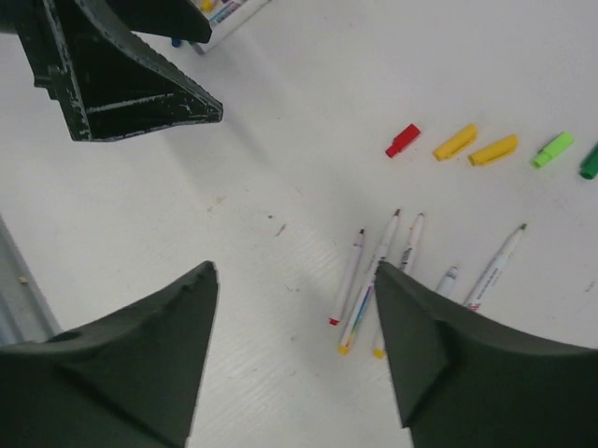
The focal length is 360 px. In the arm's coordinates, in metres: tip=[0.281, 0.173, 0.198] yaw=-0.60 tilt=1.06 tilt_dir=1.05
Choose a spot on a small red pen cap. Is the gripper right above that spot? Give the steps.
Small red pen cap: at (412, 133)
Going straight down, the gripper lands at: (326, 280)
Gap right in the image ≈ 0.078 m
Gap up in the image ≈ 0.130 m
Image right, in the arm's axes = (cos(yaw), sin(yaw)) = (cos(-0.60), sin(-0.60)) = (0.825, -0.565)
Image up, in the arm's axes = (-sin(yaw), cos(yaw)) = (0.565, 0.825)
Move = gap right * image right + gap up * image up = 0.078 * (0.825, -0.565) + 0.130 * (0.565, 0.825) = (0.138, 0.063) m
New position = tip + move = (0.281, 0.173) + (0.138, 0.063) = (0.419, 0.236) m
Distance to move = sqrt(0.138^2 + 0.063^2) = 0.152 m
Lined up (within 0.02 m)? 0.152 >= 0.02, so no
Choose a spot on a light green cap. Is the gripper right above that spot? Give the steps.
Light green cap: at (551, 151)
Going straight down, the gripper lands at: (326, 280)
Gap right in the image ≈ 0.193 m
Gap up in the image ≈ 0.108 m
Image right, in the arm's axes = (cos(yaw), sin(yaw)) = (cos(-0.60), sin(-0.60)) = (0.825, -0.565)
Image up, in the arm's axes = (-sin(yaw), cos(yaw)) = (0.565, 0.825)
Move = gap right * image right + gap up * image up = 0.193 * (0.825, -0.565) + 0.108 * (0.565, 0.825) = (0.220, -0.020) m
New position = tip + move = (0.281, 0.173) + (0.220, -0.020) = (0.501, 0.153) m
Distance to move = sqrt(0.220^2 + (-0.020)^2) = 0.221 m
Lined up (within 0.02 m)? 0.221 >= 0.02, so no
